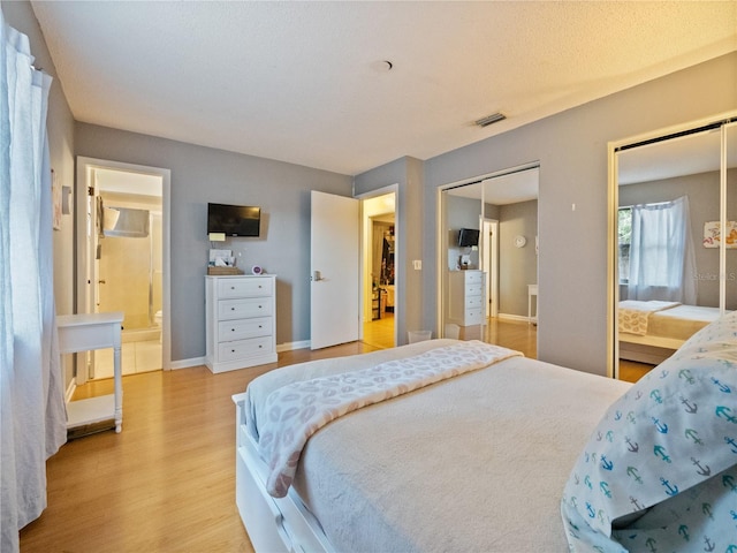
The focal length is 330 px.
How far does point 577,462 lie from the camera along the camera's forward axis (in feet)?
2.35

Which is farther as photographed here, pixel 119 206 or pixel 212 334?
pixel 119 206

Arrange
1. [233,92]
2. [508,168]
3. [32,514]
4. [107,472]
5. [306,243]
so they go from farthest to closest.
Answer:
[306,243] → [508,168] → [233,92] → [107,472] → [32,514]

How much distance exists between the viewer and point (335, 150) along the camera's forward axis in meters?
3.75

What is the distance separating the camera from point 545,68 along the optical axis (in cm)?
219

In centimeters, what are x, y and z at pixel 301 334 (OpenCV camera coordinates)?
(-91, 78, 443)

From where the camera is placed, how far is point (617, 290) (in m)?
2.50

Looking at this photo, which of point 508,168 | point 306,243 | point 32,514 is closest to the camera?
point 32,514

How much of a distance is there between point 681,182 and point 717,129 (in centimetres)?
36

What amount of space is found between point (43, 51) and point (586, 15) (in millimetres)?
3091

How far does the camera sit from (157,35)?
1.89 m

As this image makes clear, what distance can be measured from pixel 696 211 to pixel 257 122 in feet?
11.5

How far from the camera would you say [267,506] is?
46.5 inches

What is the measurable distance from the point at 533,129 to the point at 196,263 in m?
3.67

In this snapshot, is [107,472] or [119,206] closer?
[107,472]

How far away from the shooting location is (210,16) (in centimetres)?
175

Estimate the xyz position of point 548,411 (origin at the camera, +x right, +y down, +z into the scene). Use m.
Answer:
(0.63, 0.48, 1.16)

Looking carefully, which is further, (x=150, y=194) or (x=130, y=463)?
(x=150, y=194)

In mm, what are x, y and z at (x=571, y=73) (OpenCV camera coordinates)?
(1383, -1383, 2234)

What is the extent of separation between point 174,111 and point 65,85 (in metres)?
0.70

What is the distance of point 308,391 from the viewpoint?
1231mm

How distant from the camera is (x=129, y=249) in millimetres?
5219

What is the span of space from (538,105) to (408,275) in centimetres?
208
